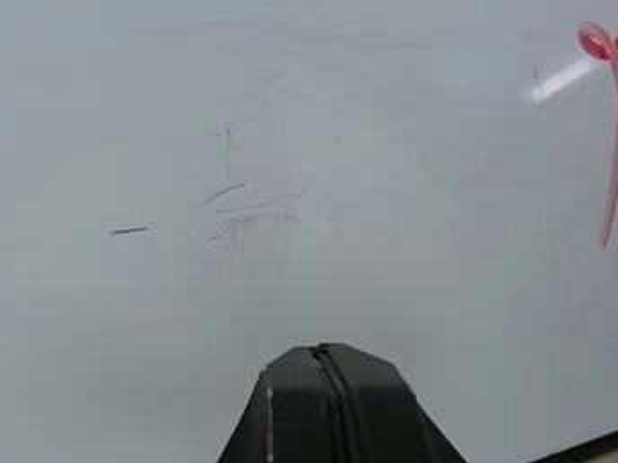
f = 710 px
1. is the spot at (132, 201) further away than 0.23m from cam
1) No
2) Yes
1) No
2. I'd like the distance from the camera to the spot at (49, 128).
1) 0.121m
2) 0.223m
1) 0.121m
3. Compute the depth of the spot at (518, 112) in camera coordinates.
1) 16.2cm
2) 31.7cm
1) 16.2cm
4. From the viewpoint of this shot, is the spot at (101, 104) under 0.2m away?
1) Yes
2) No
1) Yes
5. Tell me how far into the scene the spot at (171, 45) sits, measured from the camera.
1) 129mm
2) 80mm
1) 129mm
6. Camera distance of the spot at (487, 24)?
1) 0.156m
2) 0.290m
1) 0.156m
